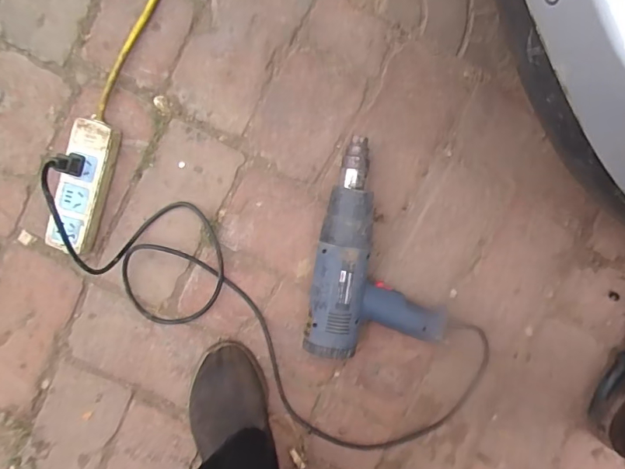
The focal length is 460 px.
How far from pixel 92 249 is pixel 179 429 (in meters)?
0.280

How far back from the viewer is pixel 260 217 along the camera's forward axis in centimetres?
63.2

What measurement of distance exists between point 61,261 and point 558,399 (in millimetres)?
736

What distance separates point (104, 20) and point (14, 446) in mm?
598

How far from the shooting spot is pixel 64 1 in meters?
0.600

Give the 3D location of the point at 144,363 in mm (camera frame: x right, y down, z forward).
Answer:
(-236, 181, 648)

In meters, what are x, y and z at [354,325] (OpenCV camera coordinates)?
(0.054, 0.116, 0.586)

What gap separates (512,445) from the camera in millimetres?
684

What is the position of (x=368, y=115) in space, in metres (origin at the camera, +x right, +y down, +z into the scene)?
(0.074, -0.159, 0.618)

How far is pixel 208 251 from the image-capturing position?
0.634 metres

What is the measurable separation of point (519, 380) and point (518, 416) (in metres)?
0.055

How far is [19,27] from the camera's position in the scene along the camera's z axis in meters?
0.610

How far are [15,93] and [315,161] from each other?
0.416 metres

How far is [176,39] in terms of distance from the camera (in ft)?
1.983

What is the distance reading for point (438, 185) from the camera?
63.4 centimetres

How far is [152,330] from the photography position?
64.3cm

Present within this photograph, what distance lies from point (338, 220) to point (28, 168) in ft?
1.404

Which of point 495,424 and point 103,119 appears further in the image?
point 495,424

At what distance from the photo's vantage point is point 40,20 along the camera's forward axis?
600 millimetres
